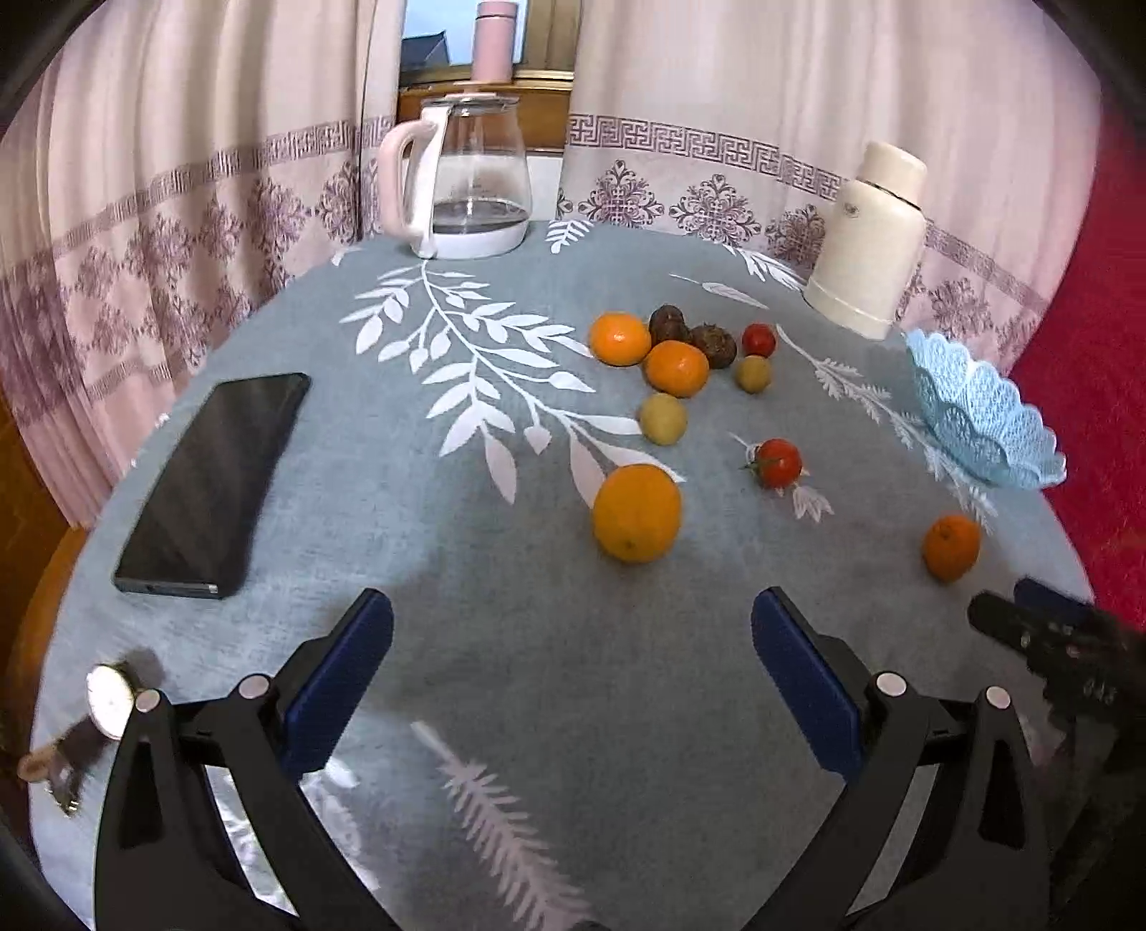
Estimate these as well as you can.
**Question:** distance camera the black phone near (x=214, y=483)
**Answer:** 16.6 cm

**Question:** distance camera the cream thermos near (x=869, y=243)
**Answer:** 36.4 cm

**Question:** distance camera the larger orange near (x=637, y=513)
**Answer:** 16.6 cm

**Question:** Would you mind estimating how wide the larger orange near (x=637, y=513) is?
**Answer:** 3.7 cm

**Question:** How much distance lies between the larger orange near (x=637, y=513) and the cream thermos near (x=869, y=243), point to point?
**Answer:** 46.3 cm

